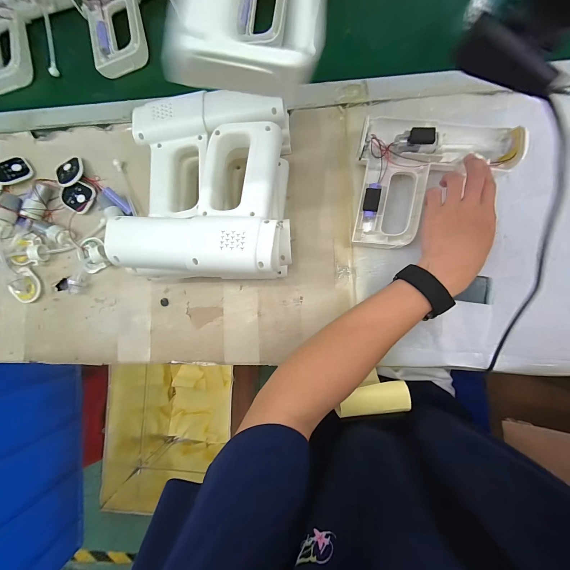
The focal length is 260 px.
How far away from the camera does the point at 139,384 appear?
91.2 centimetres

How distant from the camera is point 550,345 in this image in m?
0.371

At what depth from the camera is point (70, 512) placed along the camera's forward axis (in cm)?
64.0

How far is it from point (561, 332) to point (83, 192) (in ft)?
2.483

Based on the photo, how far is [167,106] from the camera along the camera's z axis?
351 millimetres

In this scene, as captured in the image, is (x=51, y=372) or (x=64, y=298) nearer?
(x=64, y=298)

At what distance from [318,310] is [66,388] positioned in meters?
0.717

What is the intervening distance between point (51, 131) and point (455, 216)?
65.4cm

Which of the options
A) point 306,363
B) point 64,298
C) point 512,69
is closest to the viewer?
point 512,69

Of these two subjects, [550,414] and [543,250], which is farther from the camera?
[550,414]

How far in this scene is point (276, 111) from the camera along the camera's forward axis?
0.342 metres

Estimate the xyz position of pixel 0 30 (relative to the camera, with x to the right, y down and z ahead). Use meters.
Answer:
(-0.509, -0.455, 0.470)

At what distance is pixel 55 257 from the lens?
0.448 metres

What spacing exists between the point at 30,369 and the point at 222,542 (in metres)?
0.695

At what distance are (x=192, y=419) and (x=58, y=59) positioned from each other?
3.801 feet

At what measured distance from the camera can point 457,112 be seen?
1.282 ft

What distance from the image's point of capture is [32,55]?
477mm

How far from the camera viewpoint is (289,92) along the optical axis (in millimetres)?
428

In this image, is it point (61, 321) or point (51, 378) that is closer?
point (61, 321)

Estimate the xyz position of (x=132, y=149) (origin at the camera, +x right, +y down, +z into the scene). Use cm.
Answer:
(-25.8, -23.1, 44.6)

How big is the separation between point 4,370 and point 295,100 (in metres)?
0.791

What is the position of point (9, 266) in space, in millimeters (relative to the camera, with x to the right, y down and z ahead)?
(-444, -30, 422)

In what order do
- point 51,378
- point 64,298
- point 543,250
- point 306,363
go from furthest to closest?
point 51,378, point 64,298, point 543,250, point 306,363
